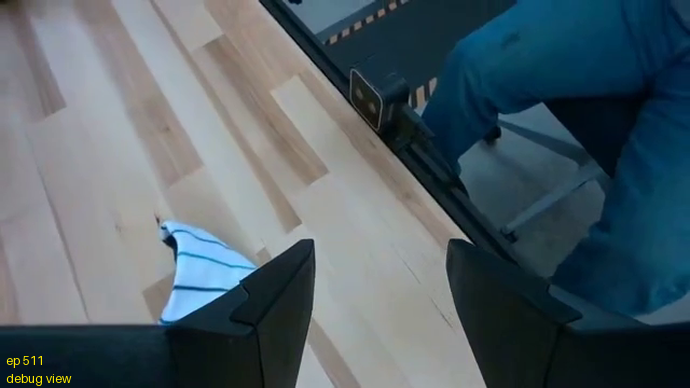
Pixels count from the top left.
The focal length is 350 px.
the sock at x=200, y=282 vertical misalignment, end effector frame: 73 millimeters down
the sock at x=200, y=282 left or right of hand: left
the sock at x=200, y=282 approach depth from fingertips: 95 millimeters
